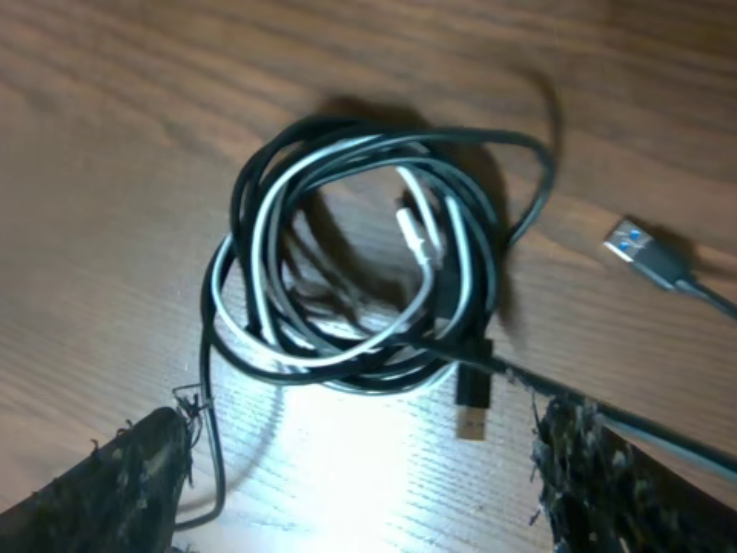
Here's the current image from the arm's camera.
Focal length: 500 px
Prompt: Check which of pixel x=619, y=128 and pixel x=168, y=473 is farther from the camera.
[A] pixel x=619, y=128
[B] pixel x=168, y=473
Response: [A]

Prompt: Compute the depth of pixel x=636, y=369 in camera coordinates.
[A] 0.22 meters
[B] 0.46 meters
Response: [A]

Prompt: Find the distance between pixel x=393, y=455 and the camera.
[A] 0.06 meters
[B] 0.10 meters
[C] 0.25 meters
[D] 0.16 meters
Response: [C]

